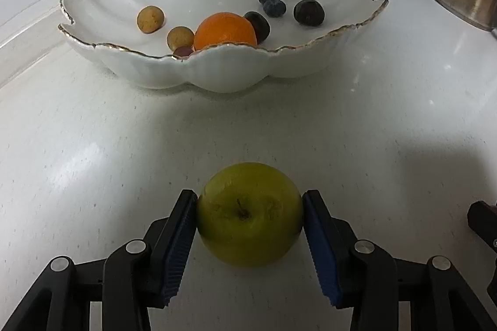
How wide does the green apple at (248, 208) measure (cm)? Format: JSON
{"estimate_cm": 4.4}
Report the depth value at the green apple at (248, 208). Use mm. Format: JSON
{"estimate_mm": 102}
